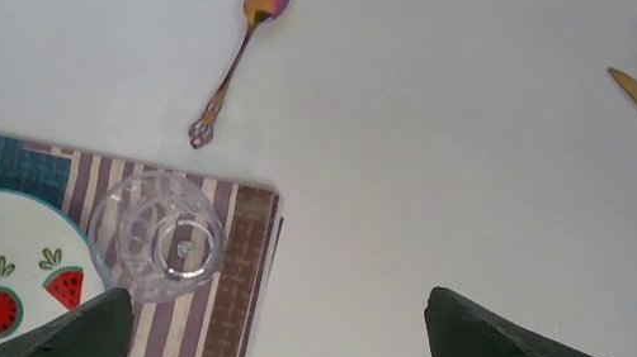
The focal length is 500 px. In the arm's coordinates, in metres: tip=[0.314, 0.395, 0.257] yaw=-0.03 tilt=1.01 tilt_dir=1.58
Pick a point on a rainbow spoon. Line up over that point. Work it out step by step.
Rainbow spoon: pixel (239, 60)
Where the gripper would land: (296, 297)
Gap right in the picture ≈ -0.049 m
Gap up in the picture ≈ 0.198 m
Picture right, in the arm's axes = (cos(yaw), sin(yaw)) = (cos(-0.03), sin(-0.03)) = (1.000, -0.030)
Picture up, in the arm's axes = (-sin(yaw), cos(yaw)) = (0.030, 1.000)
Move = gap right × picture right + gap up × picture up = -0.049 × (1.000, -0.030) + 0.198 × (0.030, 1.000) = (-0.043, 0.199) m
Target = tip + move = (0.314, 0.395) + (-0.043, 0.199) = (0.271, 0.594) m
Length of the move = √((-0.043)² + 0.199²) = 0.204 m
Lined up before moving (within 0.02 m)? 0.204 ≥ 0.02, so no
